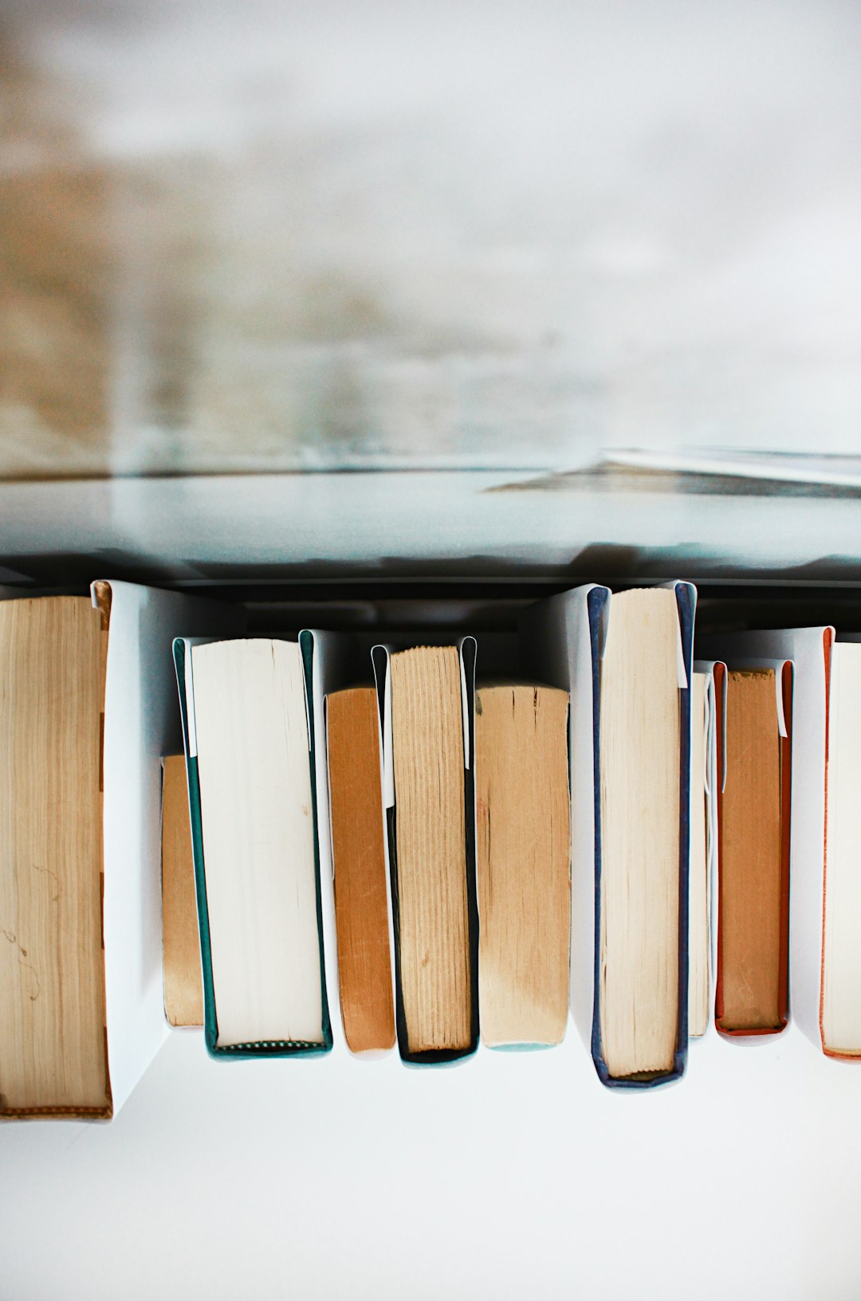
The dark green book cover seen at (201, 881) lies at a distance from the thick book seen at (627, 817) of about 133 millimetres.
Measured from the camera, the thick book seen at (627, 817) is 231 millimetres away.
